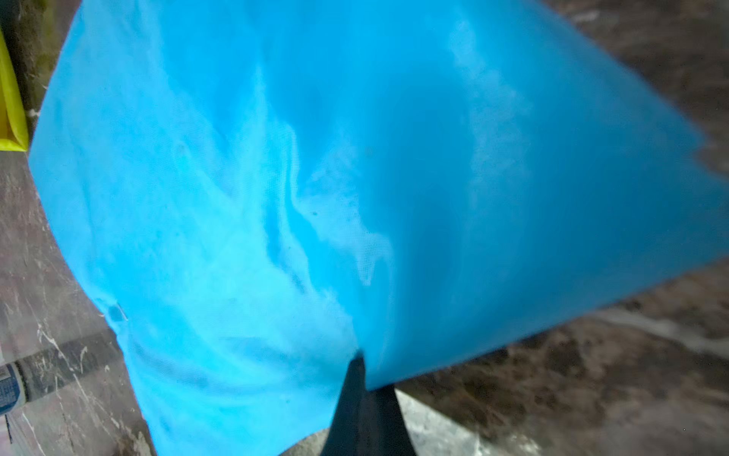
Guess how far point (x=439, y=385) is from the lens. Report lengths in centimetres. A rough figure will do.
I'd estimate 9 centimetres.
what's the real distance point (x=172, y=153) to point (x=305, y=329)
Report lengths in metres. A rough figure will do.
They're about 0.09 metres apart.
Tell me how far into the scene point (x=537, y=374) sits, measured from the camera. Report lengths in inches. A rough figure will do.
Somewhere near 3 inches.
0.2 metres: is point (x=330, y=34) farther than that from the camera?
No
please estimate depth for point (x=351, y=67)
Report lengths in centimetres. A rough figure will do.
7 centimetres from the camera.
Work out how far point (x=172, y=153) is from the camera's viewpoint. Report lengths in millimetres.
Somewhere near 110 millimetres.
